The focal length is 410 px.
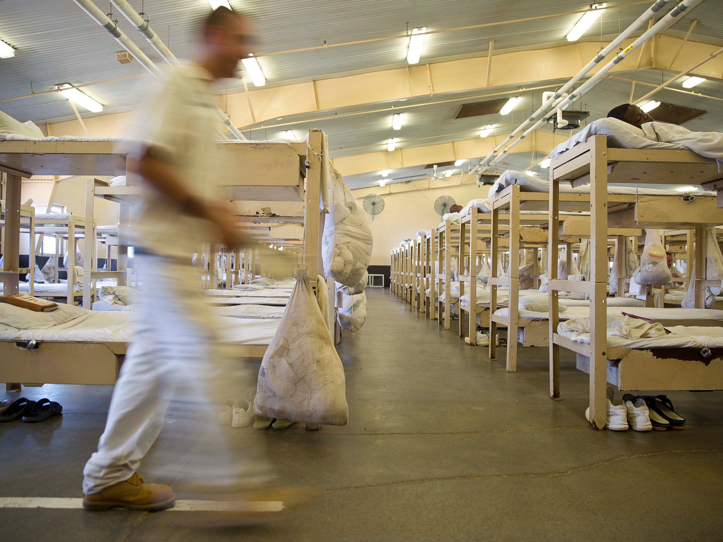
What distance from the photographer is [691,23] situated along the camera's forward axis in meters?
7.30

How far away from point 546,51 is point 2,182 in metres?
12.5

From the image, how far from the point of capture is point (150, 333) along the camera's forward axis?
137 cm

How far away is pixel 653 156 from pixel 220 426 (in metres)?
2.58

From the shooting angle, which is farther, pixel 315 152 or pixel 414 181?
pixel 414 181

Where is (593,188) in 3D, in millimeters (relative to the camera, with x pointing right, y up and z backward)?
(1289, 456, -2296)

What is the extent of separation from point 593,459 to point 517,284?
5.94 ft

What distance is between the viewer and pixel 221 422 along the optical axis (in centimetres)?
164

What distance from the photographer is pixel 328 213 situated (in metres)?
2.90

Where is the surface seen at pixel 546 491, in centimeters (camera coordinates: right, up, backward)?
(70, -84, -156)

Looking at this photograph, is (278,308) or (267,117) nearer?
(278,308)

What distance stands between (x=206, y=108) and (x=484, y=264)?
9.39 meters

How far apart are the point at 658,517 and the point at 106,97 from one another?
9.66 m

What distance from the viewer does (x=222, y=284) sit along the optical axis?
1022 centimetres

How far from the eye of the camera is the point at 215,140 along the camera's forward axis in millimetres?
1542

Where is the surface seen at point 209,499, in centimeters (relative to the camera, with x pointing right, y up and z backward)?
(-55, -82, -149)

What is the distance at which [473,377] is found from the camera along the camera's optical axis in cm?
335

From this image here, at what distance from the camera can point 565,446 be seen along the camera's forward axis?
6.53 feet

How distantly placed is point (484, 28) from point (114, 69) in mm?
6407

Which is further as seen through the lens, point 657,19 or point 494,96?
point 494,96

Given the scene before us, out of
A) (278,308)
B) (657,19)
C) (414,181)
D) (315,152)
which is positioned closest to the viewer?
(315,152)

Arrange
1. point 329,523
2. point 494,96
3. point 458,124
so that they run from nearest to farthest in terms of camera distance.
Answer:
point 329,523 < point 494,96 < point 458,124

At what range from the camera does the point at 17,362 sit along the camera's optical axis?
2175 mm
